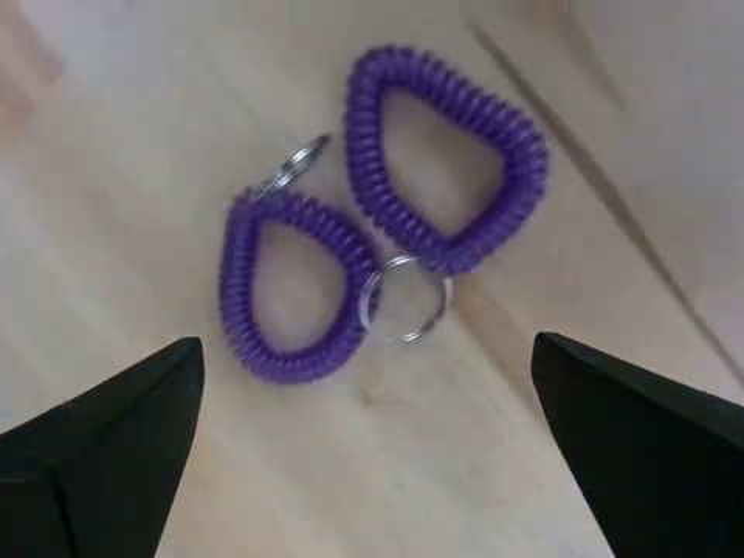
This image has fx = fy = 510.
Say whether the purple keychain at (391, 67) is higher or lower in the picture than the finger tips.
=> higher
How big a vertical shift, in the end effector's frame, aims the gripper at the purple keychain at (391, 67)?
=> 6.0 centimeters up
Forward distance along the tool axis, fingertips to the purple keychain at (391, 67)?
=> roughly 3.2 centimeters
